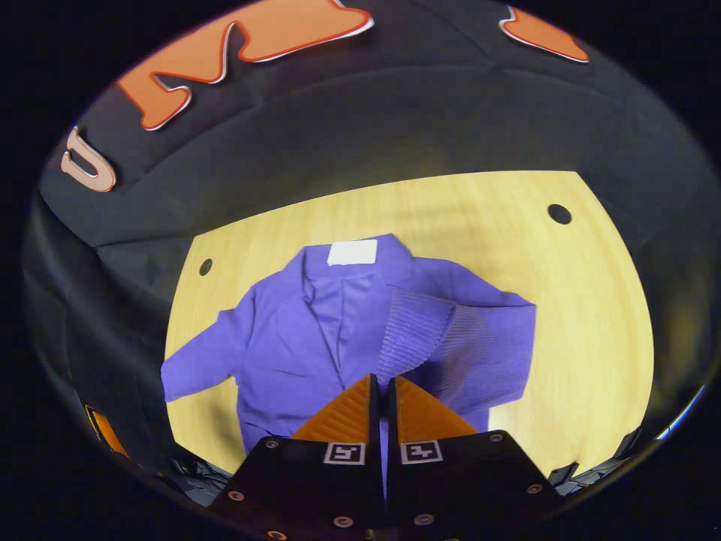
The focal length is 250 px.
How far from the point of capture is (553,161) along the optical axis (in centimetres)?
35.2

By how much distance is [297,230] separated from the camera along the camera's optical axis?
1.688ft

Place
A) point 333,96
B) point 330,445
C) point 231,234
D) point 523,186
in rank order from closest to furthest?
point 330,445 → point 333,96 → point 523,186 → point 231,234

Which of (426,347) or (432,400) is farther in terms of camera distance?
(426,347)

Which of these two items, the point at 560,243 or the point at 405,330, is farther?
the point at 560,243

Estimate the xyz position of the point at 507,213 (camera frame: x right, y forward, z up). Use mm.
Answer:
(275, 385, 125)

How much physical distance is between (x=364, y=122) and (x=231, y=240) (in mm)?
472

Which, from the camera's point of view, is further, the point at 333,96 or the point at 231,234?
the point at 231,234

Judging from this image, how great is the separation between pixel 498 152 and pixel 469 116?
127mm

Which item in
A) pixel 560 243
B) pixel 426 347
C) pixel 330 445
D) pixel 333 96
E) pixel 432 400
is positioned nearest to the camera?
pixel 330 445

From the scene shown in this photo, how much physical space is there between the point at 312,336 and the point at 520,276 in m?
0.353

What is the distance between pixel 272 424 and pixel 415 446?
352 millimetres

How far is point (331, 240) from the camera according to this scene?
0.470 meters

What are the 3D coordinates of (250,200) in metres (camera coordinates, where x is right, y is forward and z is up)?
(-0.263, 0.513, 0.190)

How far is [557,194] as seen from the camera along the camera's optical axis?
36.8 centimetres

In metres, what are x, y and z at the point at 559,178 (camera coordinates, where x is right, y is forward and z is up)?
(0.461, 0.383, 0.254)

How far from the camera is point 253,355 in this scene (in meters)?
0.386

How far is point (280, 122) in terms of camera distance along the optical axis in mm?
293

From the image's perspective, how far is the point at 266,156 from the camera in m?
0.371

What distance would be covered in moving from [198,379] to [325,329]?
34.6 centimetres

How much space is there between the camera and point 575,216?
1.094 ft

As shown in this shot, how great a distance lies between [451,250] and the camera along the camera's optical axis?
38.4 centimetres

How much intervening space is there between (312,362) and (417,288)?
212 mm
